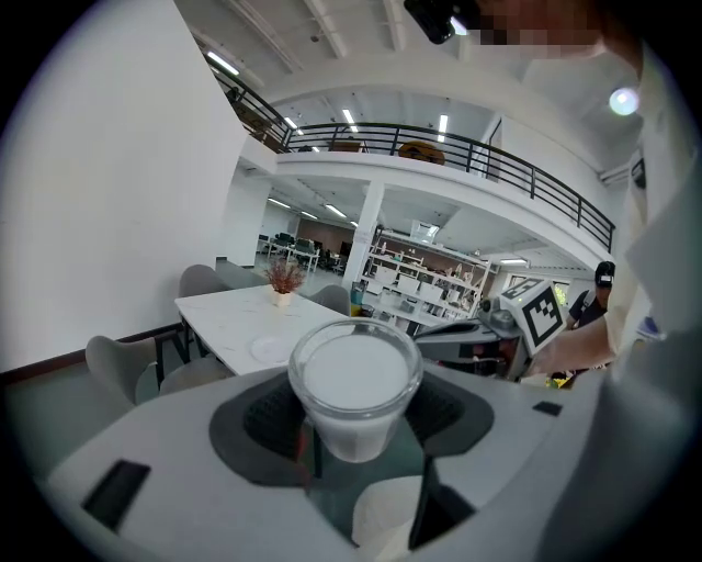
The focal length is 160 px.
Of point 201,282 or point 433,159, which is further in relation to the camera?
point 433,159

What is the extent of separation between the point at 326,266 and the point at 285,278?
4987 millimetres

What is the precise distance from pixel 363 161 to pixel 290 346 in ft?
9.980

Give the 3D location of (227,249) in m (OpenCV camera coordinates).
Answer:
(-3.623, -0.902, 4.141)

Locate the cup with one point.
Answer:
[353, 386]

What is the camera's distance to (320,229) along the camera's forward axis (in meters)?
5.673

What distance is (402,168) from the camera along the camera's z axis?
92.46 inches

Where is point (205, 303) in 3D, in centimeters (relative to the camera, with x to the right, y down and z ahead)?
(-70.0, 11.1, 63.9)

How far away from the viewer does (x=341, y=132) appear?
9.240 feet

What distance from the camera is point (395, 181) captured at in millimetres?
2462

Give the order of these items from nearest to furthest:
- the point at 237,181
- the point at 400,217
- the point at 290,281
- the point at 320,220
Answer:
the point at 290,281 < the point at 237,181 < the point at 400,217 < the point at 320,220

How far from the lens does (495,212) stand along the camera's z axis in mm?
2011

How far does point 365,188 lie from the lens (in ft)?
10.288

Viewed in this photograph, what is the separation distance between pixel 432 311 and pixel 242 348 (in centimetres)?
517.4

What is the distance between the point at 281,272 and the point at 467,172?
10.450ft

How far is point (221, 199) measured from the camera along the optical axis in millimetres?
1273

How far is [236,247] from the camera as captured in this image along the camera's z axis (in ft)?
14.373
